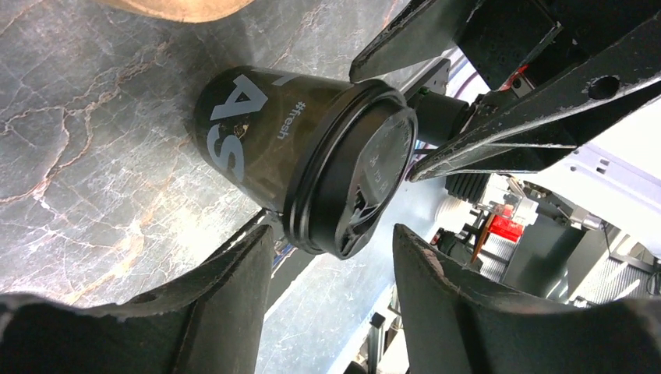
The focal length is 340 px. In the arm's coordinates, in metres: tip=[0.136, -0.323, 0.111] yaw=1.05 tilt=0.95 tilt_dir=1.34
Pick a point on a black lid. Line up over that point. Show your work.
Black lid: at (341, 194)
Spot straight below the gripper: (263, 194)
Offset right in the image ≈ 0.000 m
Offset up in the image ≈ 0.023 m
Image right, in the arm's axes = (cos(yaw), sin(yaw)) = (cos(1.05), sin(1.05)) = (0.498, 0.867)
Image up, in the arm's axes = (-sin(yaw), cos(yaw)) = (-0.867, 0.498)
Move = offset right × image right + offset up × image up = 0.000 × (0.498, 0.867) + 0.023 × (-0.867, 0.498) = (-0.020, 0.011) m
New position = tip + move = (0.136, -0.323) + (-0.020, 0.011) = (0.116, -0.312) m
Length of the move = √((-0.020)² + 0.011²) = 0.023 m
Lined up before the move (within 0.02 m)? 0.023 ≥ 0.02, so no
